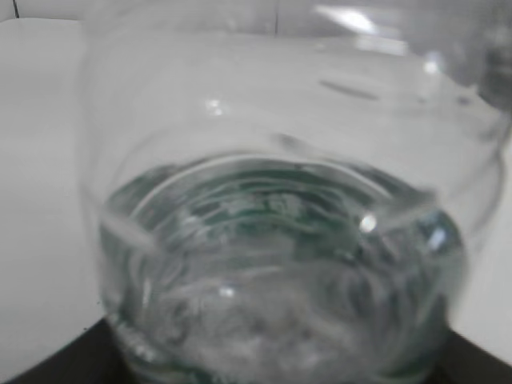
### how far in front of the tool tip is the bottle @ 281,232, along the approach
approx. 3.6 inches

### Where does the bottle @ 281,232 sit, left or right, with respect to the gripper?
right

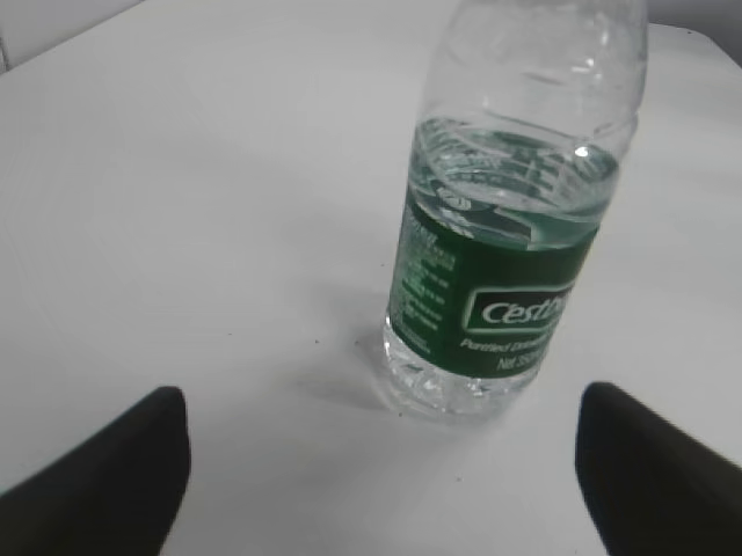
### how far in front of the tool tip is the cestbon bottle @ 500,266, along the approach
approx. 2.0 inches

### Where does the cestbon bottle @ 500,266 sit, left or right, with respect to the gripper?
right

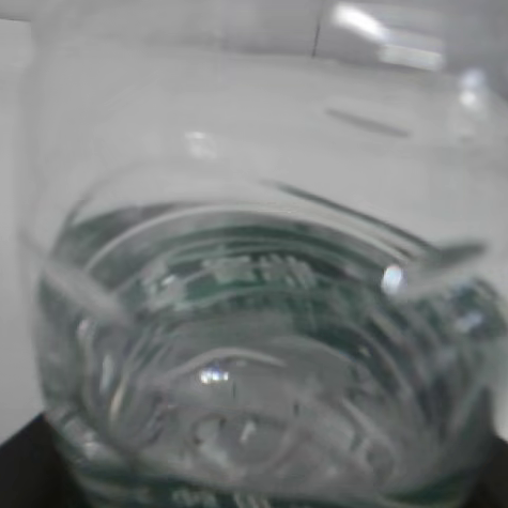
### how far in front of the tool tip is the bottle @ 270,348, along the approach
approx. 2.5 inches

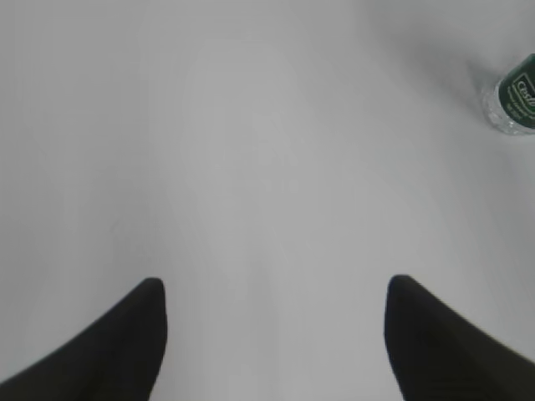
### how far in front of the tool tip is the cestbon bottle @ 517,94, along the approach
approx. 10.2 inches

